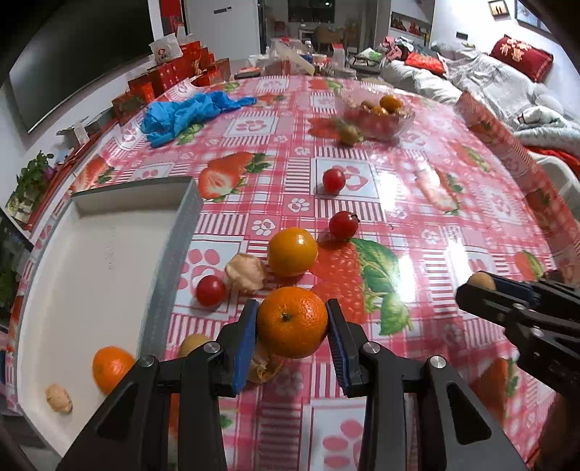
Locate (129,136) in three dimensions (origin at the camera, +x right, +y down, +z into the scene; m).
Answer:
(-0.299, -0.205, 0.294)

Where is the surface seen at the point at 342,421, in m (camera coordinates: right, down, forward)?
(0.032, 0.110, 0.108)

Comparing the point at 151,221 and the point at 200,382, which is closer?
the point at 200,382

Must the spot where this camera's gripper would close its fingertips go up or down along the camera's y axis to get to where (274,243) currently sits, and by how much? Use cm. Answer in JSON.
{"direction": "up", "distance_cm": 3.8}

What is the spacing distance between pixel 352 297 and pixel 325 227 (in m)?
0.066

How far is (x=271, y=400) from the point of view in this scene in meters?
0.117

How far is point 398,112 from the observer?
26.2 centimetres

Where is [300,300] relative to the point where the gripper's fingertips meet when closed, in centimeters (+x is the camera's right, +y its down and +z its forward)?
(0.4, -1.0, -2.6)

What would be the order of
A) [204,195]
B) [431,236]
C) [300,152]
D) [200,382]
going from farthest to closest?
[300,152] → [204,195] → [431,236] → [200,382]

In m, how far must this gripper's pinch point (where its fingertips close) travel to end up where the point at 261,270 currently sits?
0.035

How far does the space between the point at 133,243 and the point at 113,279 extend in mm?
42

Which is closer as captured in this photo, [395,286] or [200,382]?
[200,382]

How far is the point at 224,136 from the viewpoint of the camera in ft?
0.933

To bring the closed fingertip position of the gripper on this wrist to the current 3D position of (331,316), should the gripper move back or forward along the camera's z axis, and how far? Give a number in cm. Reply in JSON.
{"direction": "back", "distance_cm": 2.9}

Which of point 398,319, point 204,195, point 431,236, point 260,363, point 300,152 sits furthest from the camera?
point 300,152

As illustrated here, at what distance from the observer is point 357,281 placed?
0.533 ft

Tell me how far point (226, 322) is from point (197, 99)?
0.385 meters

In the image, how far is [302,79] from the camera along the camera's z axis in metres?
0.439

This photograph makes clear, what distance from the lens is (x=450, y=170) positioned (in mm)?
248

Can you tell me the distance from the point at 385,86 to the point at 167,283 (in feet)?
2.402

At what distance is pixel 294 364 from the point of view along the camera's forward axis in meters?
0.131

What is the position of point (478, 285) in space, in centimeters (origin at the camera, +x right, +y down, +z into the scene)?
(11.7, 2.4, 10.3)

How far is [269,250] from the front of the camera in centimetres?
15.0

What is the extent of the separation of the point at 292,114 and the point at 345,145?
0.122 meters

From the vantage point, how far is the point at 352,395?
64 millimetres

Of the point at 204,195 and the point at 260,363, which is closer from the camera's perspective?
the point at 260,363

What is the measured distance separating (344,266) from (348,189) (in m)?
0.089
